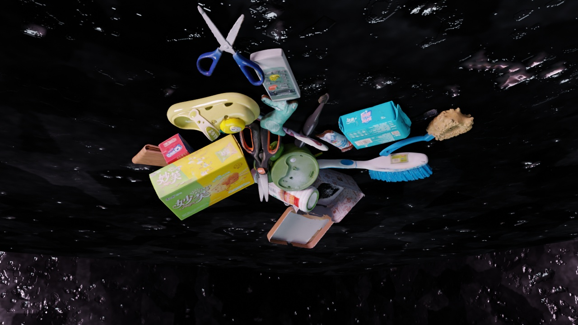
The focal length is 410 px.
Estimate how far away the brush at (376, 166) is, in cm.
108.5
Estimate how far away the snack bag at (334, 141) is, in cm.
95.0
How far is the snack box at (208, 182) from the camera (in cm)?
97.5
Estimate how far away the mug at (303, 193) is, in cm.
124.7
